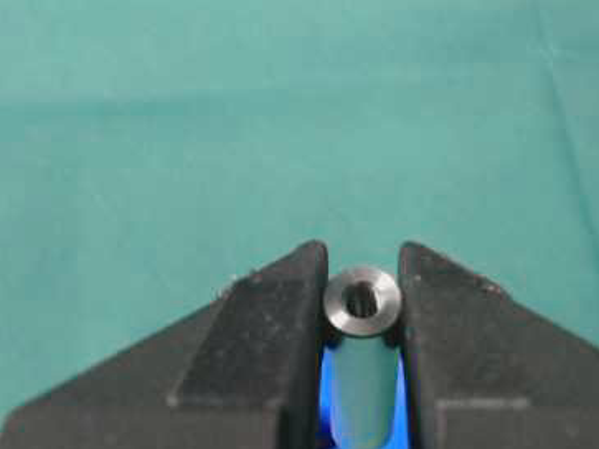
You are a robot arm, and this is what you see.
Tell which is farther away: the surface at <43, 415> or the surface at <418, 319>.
the surface at <418, 319>

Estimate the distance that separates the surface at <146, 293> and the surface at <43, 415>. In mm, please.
225mm

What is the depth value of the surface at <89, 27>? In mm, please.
377mm

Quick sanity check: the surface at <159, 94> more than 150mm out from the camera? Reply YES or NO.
YES

